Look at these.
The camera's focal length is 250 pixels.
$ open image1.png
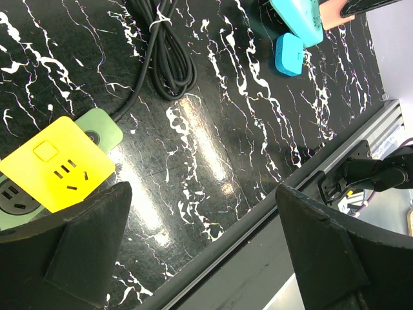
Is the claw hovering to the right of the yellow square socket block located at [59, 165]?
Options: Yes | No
Yes
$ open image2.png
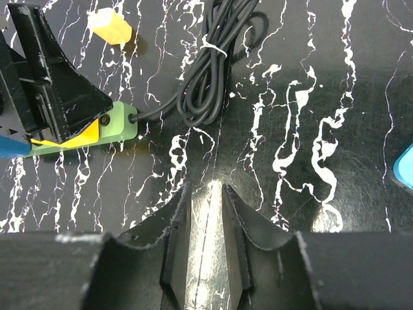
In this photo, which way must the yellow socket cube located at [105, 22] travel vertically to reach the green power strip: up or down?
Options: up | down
down
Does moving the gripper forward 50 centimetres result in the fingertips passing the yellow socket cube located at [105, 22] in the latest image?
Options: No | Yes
Yes
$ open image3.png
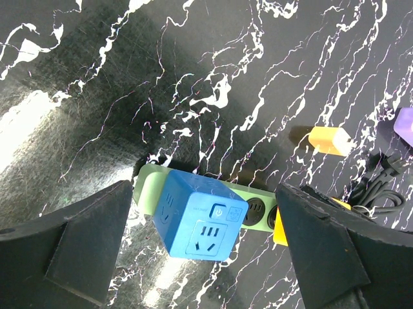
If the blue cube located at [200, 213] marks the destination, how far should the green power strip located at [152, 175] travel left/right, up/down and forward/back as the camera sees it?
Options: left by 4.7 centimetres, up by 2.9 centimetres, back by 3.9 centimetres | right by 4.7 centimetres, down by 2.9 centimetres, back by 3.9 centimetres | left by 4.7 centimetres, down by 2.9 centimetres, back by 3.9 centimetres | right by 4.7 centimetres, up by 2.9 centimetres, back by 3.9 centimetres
right by 4.7 centimetres, down by 2.9 centimetres, back by 3.9 centimetres
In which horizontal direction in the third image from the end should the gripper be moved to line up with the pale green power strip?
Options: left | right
left
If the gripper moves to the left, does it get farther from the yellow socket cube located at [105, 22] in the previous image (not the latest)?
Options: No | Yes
No
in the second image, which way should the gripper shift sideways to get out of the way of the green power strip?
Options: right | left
right
